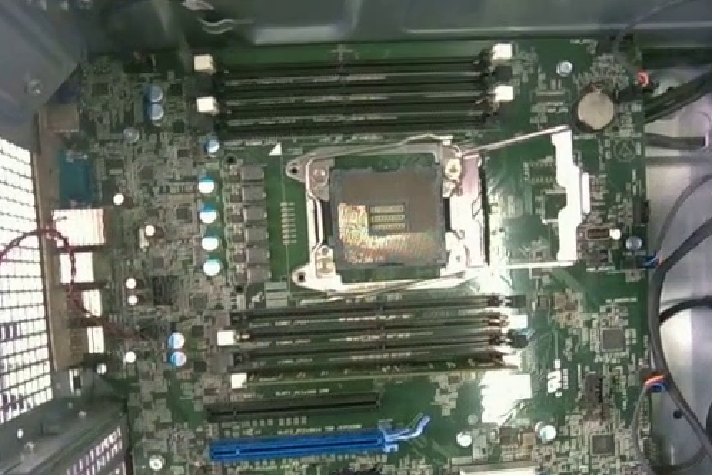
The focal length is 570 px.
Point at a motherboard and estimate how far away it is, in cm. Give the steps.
Pixel: (375, 251)
Endpoints: (106, 313), (643, 304)
Size in the image = sqrt((643 - 106)**2 + (313 - 304)**2) = 537 px
True size ~ 28.5 cm
Distance from the camera = focal length * true size / size in the image = 570 * 28.5 / 537 = 30.3 cm
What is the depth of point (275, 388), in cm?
29.5
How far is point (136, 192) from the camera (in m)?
0.287
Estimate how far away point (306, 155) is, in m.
0.288
